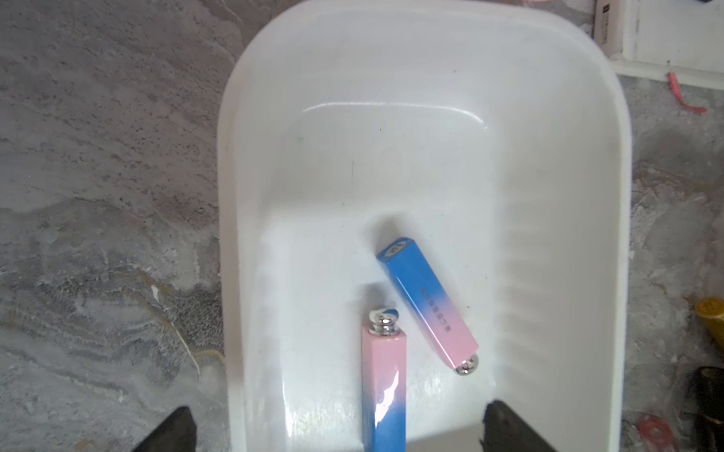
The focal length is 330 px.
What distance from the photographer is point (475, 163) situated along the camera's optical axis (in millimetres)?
194

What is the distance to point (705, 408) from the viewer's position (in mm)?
252

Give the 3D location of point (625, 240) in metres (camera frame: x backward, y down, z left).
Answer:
(-0.145, 0.006, -0.110)

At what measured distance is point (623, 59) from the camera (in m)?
0.199

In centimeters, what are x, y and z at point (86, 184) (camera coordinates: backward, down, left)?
(-14.7, -1.8, 13.1)

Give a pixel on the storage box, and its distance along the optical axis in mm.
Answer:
(230, 187), 102 mm

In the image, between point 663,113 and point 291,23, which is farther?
point 663,113

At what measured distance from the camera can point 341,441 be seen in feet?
0.602

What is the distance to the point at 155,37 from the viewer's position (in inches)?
5.94

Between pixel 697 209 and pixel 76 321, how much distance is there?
389 millimetres

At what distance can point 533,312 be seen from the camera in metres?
0.185

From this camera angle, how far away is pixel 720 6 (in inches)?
8.40

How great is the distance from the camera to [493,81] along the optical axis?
16.3 centimetres

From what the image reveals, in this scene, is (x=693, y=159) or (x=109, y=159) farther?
(x=693, y=159)

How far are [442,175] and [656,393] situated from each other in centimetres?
22.7

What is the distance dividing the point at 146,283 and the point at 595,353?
216 millimetres

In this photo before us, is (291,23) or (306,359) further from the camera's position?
(306,359)

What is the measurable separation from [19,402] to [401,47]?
9.20 inches
